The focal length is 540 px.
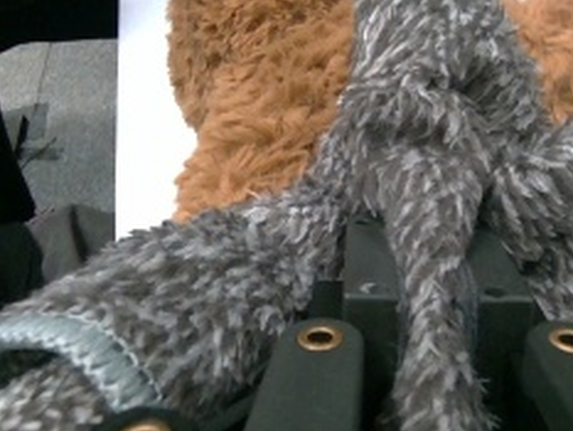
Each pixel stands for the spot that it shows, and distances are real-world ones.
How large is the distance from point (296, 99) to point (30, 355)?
0.099 metres

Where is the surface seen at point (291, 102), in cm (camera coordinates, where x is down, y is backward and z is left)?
(-3.3, -15.6, -0.2)

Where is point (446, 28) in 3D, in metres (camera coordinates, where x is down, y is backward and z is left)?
(-0.040, -0.110, -0.034)

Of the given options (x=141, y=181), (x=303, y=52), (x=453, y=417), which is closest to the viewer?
(x=453, y=417)

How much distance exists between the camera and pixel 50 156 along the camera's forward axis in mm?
1387

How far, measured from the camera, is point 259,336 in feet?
0.293

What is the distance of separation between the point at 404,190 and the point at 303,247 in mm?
22

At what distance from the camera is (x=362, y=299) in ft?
0.248

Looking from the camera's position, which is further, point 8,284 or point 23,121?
point 23,121

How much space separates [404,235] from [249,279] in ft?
0.092

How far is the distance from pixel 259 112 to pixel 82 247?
0.883ft

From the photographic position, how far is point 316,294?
0.288 feet

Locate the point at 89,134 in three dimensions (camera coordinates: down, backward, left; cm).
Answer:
(-20.4, -142.1, 48.7)

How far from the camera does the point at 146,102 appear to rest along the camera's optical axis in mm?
308

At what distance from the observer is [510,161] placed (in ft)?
0.330

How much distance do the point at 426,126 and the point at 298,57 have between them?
71 millimetres

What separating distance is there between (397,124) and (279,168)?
0.057m

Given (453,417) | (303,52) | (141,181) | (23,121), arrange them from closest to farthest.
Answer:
(453,417)
(303,52)
(141,181)
(23,121)

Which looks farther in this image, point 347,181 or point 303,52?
point 303,52

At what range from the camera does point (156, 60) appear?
33.2 centimetres

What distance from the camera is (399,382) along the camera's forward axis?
7.2cm

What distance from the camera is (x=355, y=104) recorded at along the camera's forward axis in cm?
11.0

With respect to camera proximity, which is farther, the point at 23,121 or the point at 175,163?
the point at 23,121
